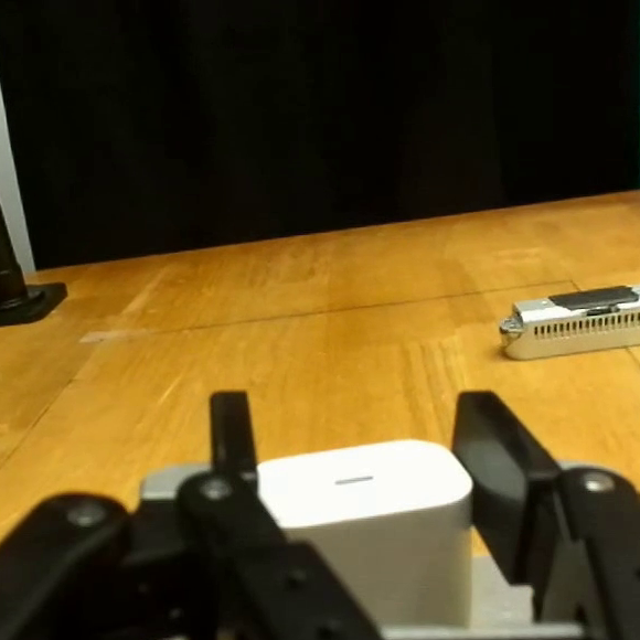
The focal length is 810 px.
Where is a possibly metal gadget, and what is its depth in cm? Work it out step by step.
Pixel: (585, 321)
Opposite edges: (590, 290), (598, 348)
Size in pixels = √((598 - 590)² + (348 - 290)²) = 59 px
Real size ≈ 3.0 cm
Depth = focal length · real size / size in pixels = 810 · 3.0 / 59 = 41.2 cm
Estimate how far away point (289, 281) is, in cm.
63.1
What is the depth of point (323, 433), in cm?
38.3
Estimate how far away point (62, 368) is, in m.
0.533
